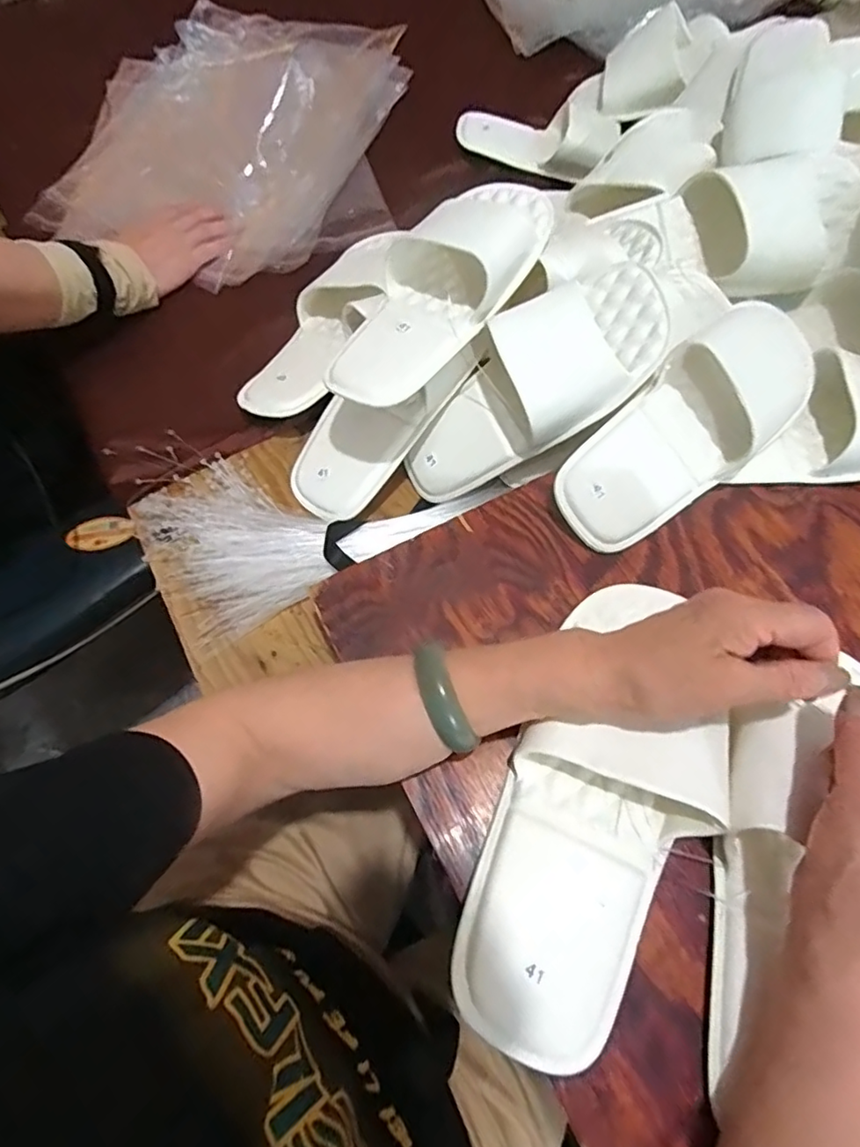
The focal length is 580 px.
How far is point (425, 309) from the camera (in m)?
0.415
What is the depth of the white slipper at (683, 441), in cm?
42.3
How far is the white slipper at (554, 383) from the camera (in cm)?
44.8
